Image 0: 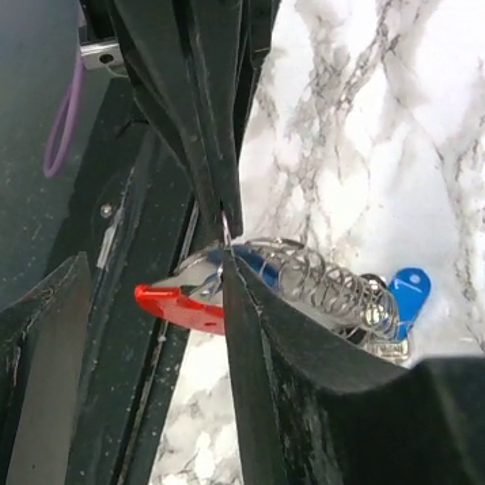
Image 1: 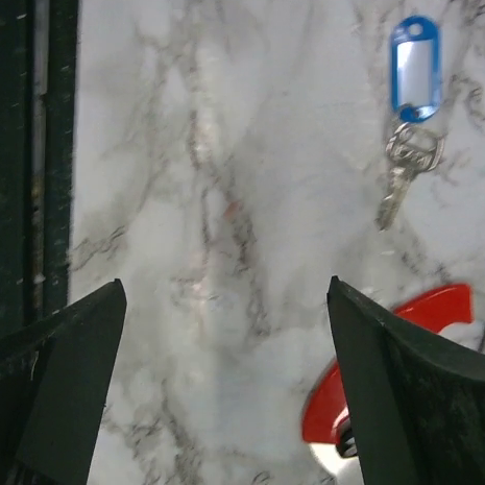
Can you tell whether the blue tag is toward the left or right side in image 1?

right

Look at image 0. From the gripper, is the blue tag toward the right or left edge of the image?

right

